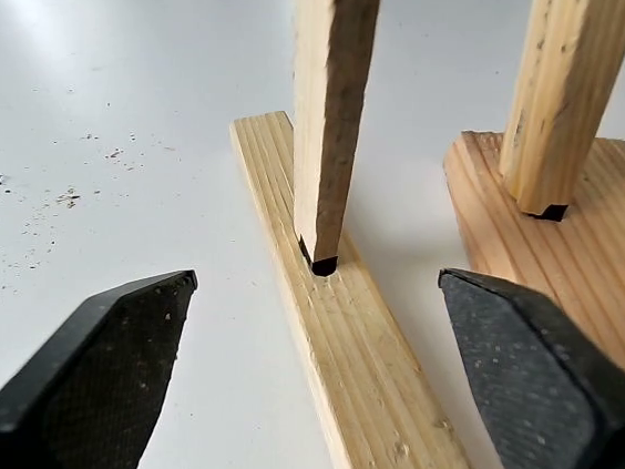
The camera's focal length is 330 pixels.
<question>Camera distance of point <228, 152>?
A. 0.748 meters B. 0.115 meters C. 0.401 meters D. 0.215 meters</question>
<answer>D.</answer>
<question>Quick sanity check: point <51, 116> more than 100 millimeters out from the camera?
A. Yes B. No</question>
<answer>A.</answer>
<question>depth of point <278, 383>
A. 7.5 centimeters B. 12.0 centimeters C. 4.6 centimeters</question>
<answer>B.</answer>
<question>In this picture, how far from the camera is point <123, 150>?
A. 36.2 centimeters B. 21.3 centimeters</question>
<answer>B.</answer>
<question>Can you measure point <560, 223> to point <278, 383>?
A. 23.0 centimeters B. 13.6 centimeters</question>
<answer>B.</answer>
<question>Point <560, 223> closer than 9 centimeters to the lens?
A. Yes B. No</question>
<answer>B.</answer>
